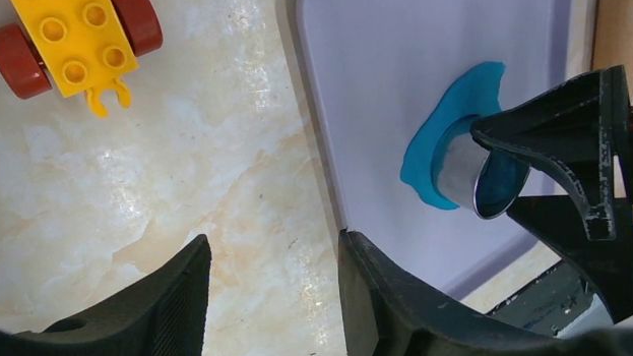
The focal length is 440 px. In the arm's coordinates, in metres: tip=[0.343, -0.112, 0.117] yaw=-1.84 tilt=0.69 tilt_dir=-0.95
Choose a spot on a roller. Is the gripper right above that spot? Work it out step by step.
Roller: at (620, 23)
Where the gripper would land: (191, 164)
Gap right in the image: about 0.345 m
Gap up in the image: about 0.073 m
Image right, in the arm's axes = (cos(yaw), sin(yaw)) = (cos(-1.84), sin(-1.84)) = (-0.266, -0.964)
Image up, in the arm's axes = (-sin(yaw), cos(yaw)) = (0.964, -0.266)
Move = gap right * image right + gap up * image up = 0.345 * (-0.266, -0.964) + 0.073 * (0.964, -0.266) = (-0.021, -0.352) m
Goal = tip + move = (0.343, -0.112) + (-0.021, -0.352) = (0.322, -0.464) m
Length of the move = sqrt((-0.021)^2 + (-0.352)^2) = 0.353 m
Lined up (within 0.02 m)? 0.353 >= 0.02, so no
